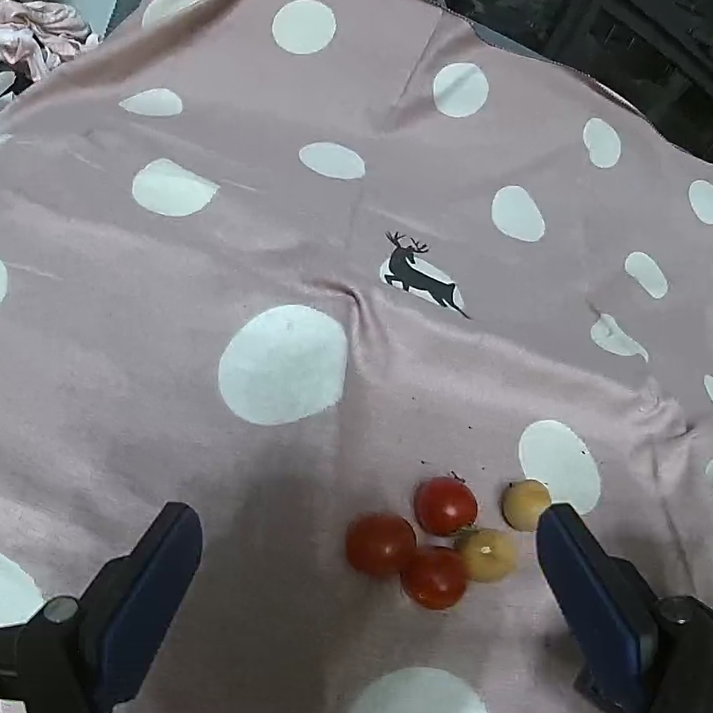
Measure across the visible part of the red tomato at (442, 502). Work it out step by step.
Real size ≈ 2.7 cm
Edge pixels: (431, 479), (457, 530)
Apparent size = √((457 − 431)² + (530 − 479)²) = 57 px
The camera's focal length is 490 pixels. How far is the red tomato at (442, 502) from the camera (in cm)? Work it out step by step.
Depth = focal length × real size / apparent size = 490 × 2.7 / 57 = 23.2 cm
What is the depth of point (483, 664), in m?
0.186
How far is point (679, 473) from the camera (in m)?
0.304
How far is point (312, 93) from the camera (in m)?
0.460
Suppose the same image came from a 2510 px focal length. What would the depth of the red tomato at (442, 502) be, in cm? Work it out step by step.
Depth = focal length × real size / apparent size = 2510 × 2.7 / 57 = 118.9 cm
